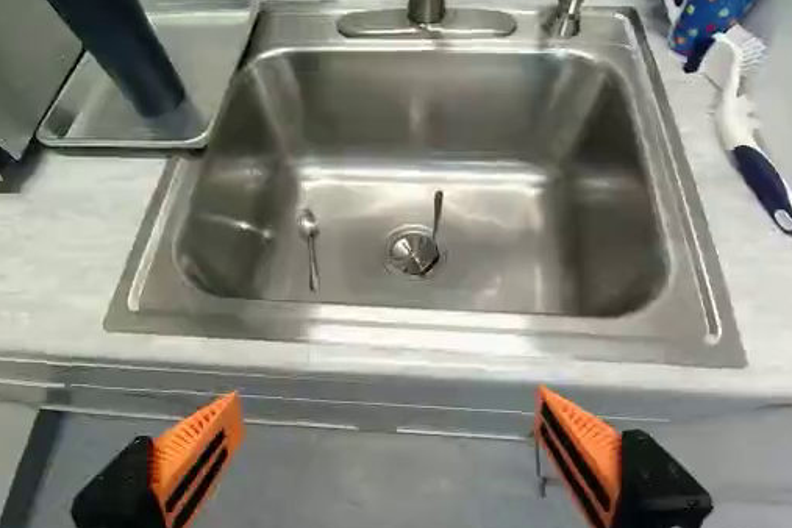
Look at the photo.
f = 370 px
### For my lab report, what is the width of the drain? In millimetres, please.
88 millimeters.

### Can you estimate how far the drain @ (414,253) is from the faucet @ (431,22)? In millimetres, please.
331 millimeters.

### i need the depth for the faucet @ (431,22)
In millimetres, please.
527 millimeters.

